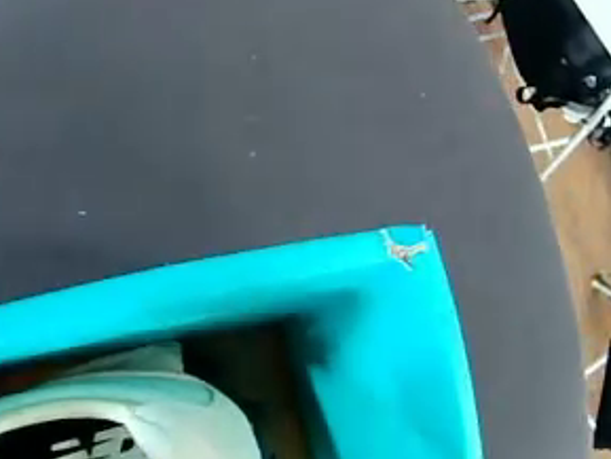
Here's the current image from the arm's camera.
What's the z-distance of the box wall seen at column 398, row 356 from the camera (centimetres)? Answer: 12.1
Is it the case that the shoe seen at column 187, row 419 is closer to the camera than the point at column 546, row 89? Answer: yes
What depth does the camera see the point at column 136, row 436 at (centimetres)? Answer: 10.4
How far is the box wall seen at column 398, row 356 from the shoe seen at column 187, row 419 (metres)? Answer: 0.062
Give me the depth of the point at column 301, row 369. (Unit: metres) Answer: 0.210
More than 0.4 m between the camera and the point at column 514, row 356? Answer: no
